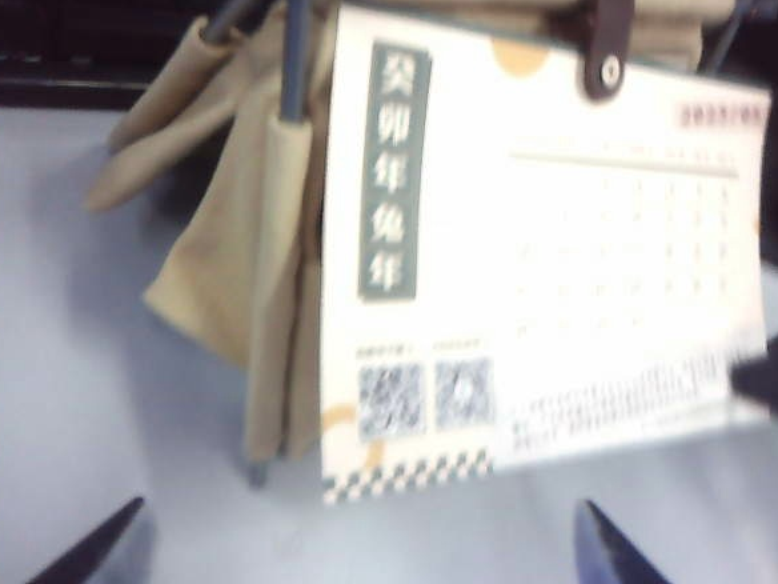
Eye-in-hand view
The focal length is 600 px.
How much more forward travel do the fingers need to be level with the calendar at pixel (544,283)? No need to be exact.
9 centimetres.
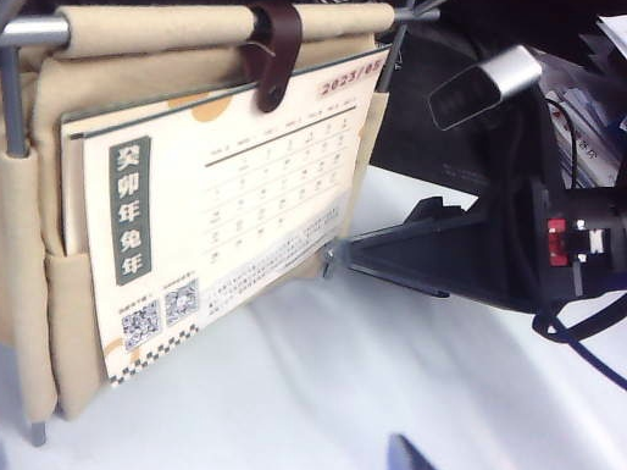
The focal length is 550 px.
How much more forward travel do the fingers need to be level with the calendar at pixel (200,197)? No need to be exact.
11 centimetres.
